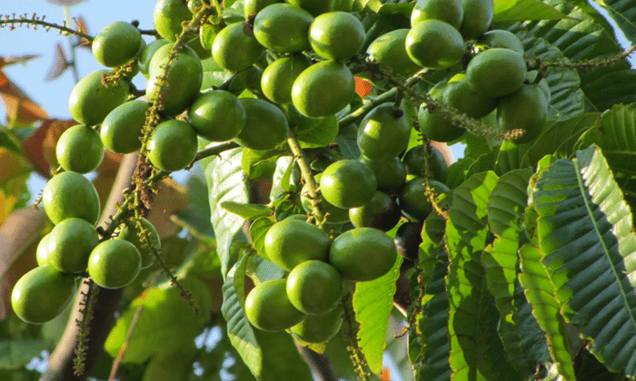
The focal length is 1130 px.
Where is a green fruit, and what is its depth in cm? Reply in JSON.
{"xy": [362, 254], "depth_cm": 53.9}
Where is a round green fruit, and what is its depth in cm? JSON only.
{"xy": [42, 294], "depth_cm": 57.2}
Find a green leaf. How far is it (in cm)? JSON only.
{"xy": [225, 191], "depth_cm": 71.4}
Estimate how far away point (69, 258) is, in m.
0.571
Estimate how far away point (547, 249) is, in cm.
53.1
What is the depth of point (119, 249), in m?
0.564
